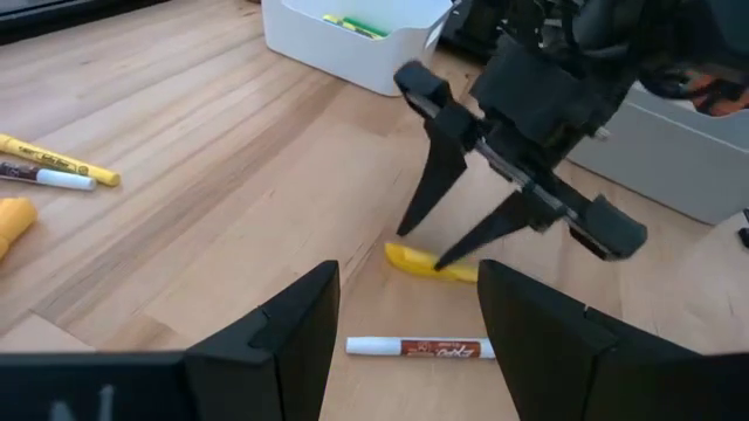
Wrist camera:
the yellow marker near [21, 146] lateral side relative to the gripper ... Left.
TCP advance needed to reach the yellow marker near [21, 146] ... 16 cm.
